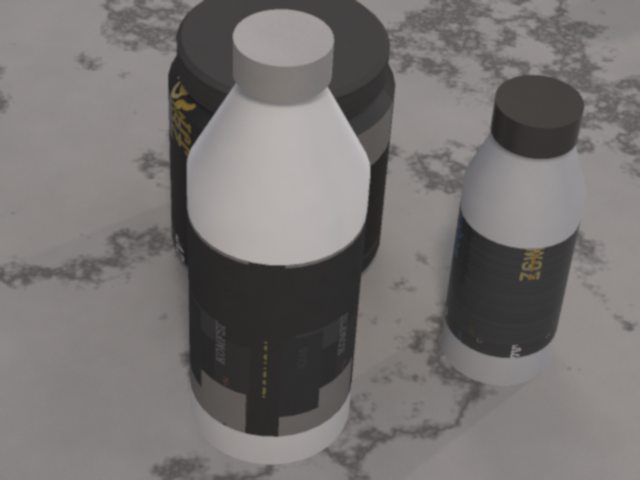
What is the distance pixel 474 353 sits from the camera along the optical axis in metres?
0.559

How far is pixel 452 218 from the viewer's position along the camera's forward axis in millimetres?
637

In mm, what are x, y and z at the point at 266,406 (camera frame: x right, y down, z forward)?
(-18, 57, 512)

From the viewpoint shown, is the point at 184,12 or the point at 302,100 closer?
the point at 302,100

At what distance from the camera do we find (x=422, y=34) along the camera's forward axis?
0.739m

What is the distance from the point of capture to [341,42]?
0.553 metres

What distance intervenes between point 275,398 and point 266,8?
15.3cm

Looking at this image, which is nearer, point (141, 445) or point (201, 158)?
point (201, 158)

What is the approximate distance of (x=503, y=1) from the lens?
2.510 feet

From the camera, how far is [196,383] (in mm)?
528

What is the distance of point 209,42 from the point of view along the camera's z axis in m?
0.549

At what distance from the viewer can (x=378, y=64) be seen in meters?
0.545

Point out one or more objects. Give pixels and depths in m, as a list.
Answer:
- bottle (275, 248): 0.464 m

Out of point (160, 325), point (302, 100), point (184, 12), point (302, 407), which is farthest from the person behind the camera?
point (184, 12)

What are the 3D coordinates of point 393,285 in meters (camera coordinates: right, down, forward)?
(0.030, 0.018, 0.604)

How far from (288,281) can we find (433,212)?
0.177 m

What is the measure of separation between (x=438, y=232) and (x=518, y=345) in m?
0.091

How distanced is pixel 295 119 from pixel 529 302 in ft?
0.439
